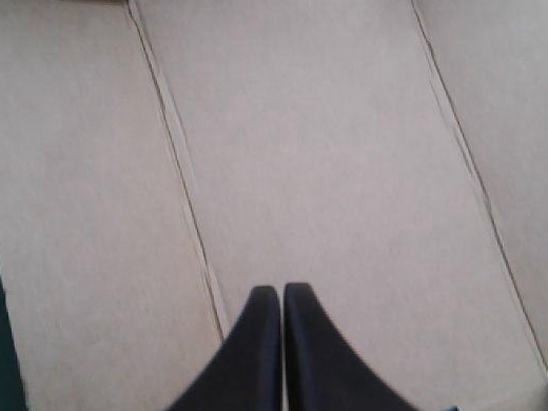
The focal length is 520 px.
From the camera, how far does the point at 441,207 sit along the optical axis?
322mm

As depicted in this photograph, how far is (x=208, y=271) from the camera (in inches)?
11.57

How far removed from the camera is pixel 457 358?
1.006 ft

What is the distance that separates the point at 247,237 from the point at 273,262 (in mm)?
21

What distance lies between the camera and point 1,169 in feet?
0.934

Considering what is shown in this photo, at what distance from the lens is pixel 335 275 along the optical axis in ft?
0.999

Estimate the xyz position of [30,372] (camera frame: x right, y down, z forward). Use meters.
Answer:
(-0.124, 0.085, 0.271)

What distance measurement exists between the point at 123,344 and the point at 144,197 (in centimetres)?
7.9

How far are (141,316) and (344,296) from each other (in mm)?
113

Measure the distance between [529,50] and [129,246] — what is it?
0.938 feet

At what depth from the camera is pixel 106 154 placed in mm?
294

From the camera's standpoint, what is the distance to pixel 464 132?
33.2 cm

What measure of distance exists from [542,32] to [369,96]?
0.132m

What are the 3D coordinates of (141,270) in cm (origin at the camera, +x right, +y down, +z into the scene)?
(-7.2, 3.5, 28.7)

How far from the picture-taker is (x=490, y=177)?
0.328 meters

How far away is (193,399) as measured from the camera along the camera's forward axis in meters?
0.075

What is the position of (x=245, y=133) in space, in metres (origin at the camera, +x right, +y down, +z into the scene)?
(-0.017, -0.043, 0.310)

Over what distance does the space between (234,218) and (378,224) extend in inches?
3.43
